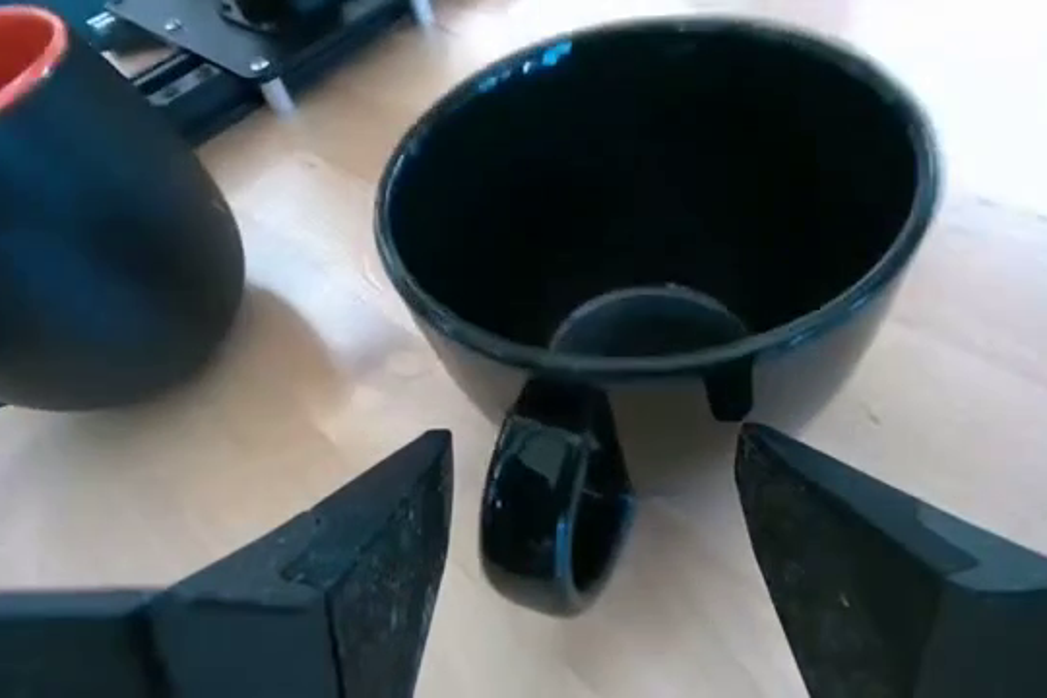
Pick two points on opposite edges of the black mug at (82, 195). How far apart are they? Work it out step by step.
Physical span ≈ 11.1 cm
Opposite edges: (82, 43), (82, 408)
Span in the image = 408 - 43 = 365 px
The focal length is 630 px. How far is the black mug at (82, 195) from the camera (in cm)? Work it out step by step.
Distance = focal length · physical span / span in the image = 630 · 11.1 / 365 = 19.2 cm
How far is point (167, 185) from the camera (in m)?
0.197
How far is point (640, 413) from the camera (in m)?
0.111
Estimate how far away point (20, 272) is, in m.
0.167
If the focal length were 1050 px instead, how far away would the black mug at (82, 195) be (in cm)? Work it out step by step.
Distance = focal length · physical span / span in the image = 1050 · 11.1 / 365 = 31.9 cm
